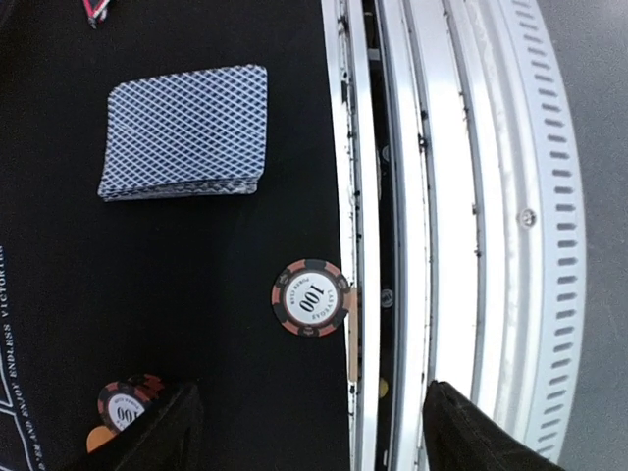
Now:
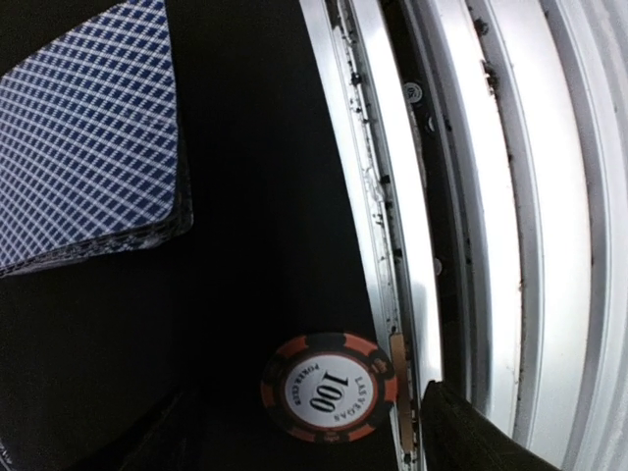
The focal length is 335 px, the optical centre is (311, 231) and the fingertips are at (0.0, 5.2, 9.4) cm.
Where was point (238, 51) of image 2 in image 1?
[294, 107]
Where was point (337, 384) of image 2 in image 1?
[317, 293]
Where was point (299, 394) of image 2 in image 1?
[294, 297]
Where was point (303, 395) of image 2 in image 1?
[296, 298]
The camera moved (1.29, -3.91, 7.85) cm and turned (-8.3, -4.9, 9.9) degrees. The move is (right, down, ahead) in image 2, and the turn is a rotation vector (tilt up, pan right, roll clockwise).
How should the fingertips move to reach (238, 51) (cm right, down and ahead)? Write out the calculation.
In image 1: (294, 107)
Lens distortion: too large to triangulate
Depth ≈ 8.2 cm
Right of the camera ≈ -2.0 cm
Down from the camera ≈ -5.0 cm
From the fingertips = (right, down, depth) − fingertips = (-2.0, -5.0, 8.2) − (0.0, 5.2, 9.4) = (-2.0, -10.2, -1.2) cm
Between the fingers? no
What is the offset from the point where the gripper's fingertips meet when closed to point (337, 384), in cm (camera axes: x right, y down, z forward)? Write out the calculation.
In image 1: (317, 293)
Lens distortion: too large to triangulate
Depth ≈ 8.9 cm
Right of the camera ≈ 0.8 cm
Down from the camera ≈ 4.4 cm
From the fingertips = (right, down, depth) − fingertips = (0.8, 4.4, 8.9) − (0.0, 5.2, 9.4) = (0.8, -0.8, -0.5) cm
Between the fingers? yes
